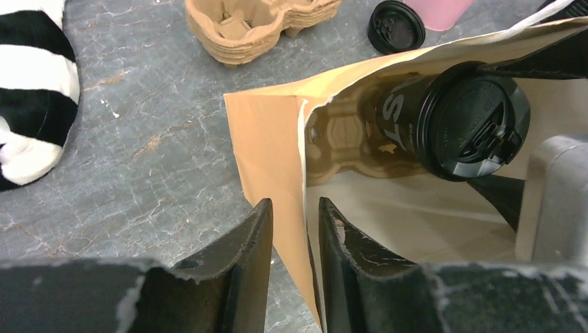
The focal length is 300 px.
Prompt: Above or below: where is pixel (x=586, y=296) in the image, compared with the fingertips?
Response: below

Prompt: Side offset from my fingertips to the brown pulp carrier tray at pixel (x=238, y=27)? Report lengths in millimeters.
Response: 77 millimeters left

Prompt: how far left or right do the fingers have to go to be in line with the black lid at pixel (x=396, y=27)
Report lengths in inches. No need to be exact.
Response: 6 inches right

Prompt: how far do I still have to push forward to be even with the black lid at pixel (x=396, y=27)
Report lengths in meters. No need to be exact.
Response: 0.40 meters

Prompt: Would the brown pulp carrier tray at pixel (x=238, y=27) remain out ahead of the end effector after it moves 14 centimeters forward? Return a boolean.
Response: true

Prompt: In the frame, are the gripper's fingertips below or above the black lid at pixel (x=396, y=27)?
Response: below

